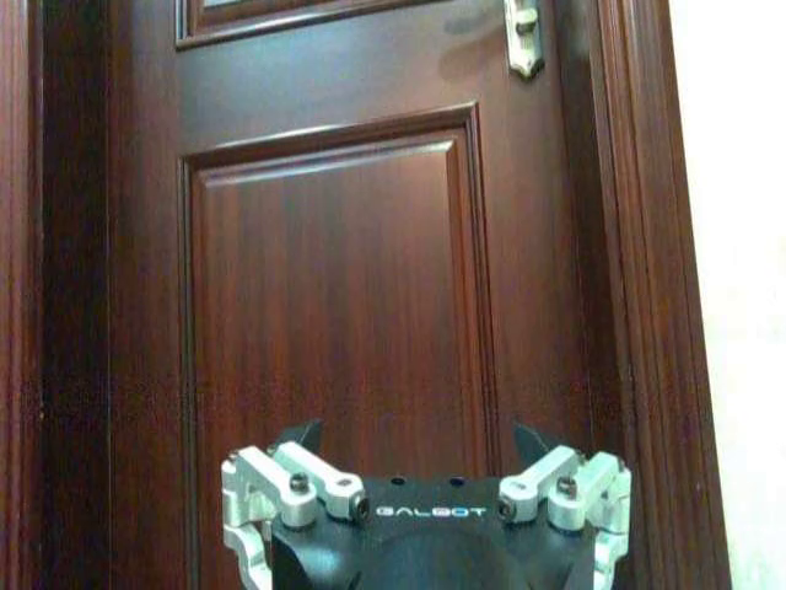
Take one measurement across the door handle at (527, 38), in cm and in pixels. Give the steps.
Real size ~ 4.3 cm
Edge pixels: (507, 40), (539, 38)
Size in pixels = sqrt((539 - 507)**2 + (40 - 38)**2) = 32 px
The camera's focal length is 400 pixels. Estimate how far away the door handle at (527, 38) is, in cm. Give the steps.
Distance = focal length * real size / size in pixels = 400 * 4.3 / 32 = 53.8 cm
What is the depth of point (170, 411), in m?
0.595
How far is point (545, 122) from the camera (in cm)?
55.2
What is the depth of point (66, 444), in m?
0.546
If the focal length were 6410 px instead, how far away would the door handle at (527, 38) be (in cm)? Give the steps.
Distance = focal length * real size / size in pixels = 6410 * 4.3 / 32 = 861.3 cm
